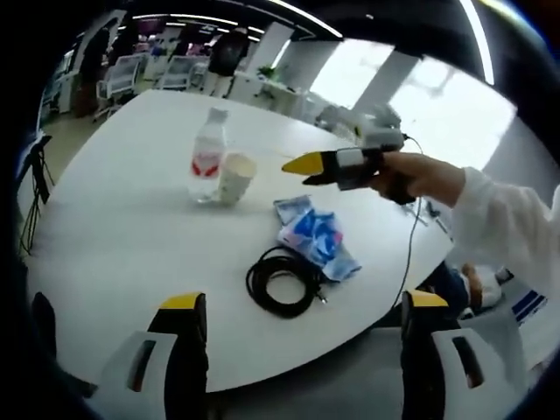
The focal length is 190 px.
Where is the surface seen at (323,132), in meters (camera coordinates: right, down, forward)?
(0.186, -0.599, 1.232)

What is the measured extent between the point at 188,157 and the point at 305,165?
33.0 centimetres

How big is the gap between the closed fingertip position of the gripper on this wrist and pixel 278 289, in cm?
16.7

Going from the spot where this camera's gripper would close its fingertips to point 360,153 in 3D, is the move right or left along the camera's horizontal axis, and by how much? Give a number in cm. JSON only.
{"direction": "right", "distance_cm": 8.2}

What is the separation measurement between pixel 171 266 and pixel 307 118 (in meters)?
3.131

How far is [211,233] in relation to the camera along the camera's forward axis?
287mm

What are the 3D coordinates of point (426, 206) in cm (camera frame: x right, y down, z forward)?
(108.8, -8.4, 129.3)

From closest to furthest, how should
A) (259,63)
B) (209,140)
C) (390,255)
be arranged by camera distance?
1. (209,140)
2. (390,255)
3. (259,63)

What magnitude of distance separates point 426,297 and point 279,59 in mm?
6228

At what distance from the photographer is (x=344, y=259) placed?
38.3cm

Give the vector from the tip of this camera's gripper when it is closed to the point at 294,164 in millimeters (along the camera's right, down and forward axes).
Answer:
(-1, -116, 104)

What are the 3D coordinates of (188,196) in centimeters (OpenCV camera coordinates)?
(-21.0, -3.8, 31.3)

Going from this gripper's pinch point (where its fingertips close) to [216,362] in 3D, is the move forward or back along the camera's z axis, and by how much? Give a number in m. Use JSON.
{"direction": "forward", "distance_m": 0.032}

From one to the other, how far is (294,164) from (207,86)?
2834 mm

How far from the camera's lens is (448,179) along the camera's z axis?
18.4 cm

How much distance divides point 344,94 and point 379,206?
330.5 centimetres

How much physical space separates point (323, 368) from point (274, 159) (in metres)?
0.557

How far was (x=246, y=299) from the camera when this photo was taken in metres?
0.239

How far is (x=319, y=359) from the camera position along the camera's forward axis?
0.710 feet

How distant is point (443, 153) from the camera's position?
1.790m

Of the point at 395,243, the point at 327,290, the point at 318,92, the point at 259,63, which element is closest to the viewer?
the point at 327,290

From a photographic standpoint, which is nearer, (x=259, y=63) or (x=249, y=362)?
(x=249, y=362)

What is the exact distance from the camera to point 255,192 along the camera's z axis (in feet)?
1.359

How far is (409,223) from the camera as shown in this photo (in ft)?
2.654

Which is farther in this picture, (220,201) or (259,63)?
(259,63)

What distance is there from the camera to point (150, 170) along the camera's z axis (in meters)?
0.299

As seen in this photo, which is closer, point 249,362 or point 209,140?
point 249,362
